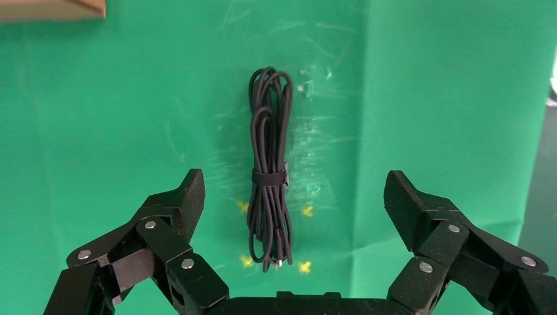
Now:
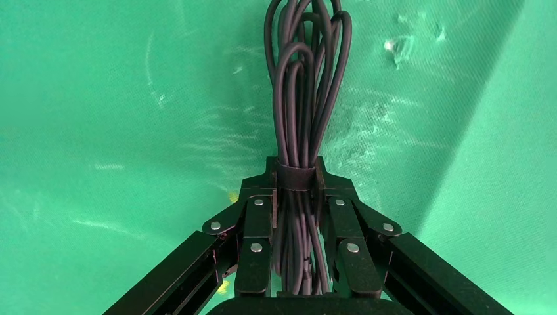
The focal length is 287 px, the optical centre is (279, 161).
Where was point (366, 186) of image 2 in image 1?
[316, 175]
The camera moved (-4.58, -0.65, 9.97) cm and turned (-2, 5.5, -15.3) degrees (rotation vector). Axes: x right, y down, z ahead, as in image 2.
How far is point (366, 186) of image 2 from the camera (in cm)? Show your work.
In image 1: (316, 175)
Lens distortion: small
With the camera's turn undone = (316, 175) rotated by (2, -5.5, 15.3) degrees = (285, 171)
Shift in x = 285 - 366 = -81 px
Pixels from centre = 285 - 279 = 6 px
Depth = (focal length · move right - pixels from centre · move ahead) / shift = (287 · (-4.58) - 6 · 9.97) / (-81) = (-1314.46 - 59.82) / (-81) = -1374.28 / (-81) = 17.0 cm
